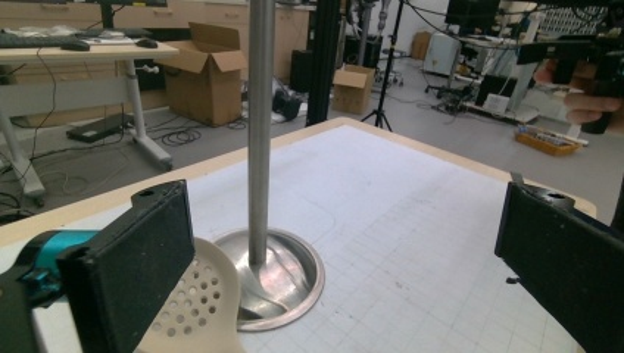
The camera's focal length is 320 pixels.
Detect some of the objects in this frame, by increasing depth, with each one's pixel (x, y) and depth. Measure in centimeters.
- metal rod: [259, 134]; 26.4 cm
- beige perforated spoon: [200, 312]; 28.7 cm
- white desk: [402, 230]; 44.0 cm
- black keyboard: [34, 43]; 124.8 cm
- black computer mouse: [74, 46]; 127.8 cm
- black computer mouse: [149, 43]; 149.6 cm
- black keyboard: [89, 33]; 149.8 cm
- white desk: [30, 99]; 152.5 cm
- black tripod: [380, 118]; 192.6 cm
- cardboard box: [203, 83]; 223.1 cm
- orange tray: [548, 147]; 258.5 cm
- cardboard box: [352, 84]; 284.6 cm
- cardboard box: [421, 40]; 509.3 cm

